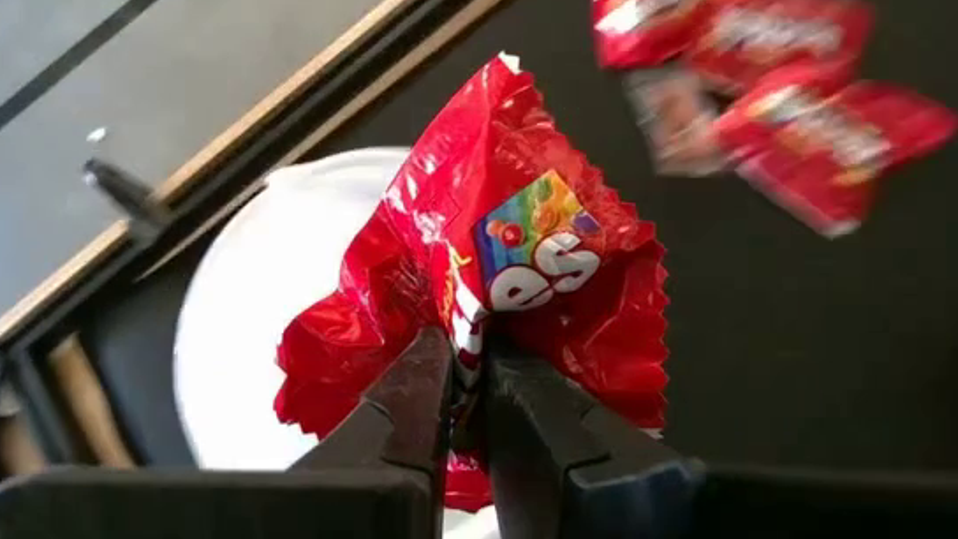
Query: I'd like to know the width of the red candy packet at (819, 131). Measure in inches. Number only.
Result: 3.2
Query: What is the distance between the camera and the red candy packet at (819, 131) (inches)? Number only.
Result: 11.4
